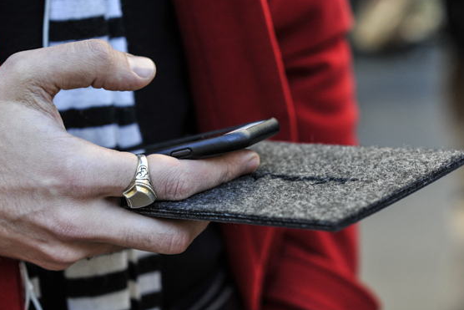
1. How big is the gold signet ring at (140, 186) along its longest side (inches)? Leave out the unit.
1.0
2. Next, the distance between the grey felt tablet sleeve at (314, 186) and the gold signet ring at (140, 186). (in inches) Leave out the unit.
3.4
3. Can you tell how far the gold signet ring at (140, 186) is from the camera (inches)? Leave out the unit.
16.4
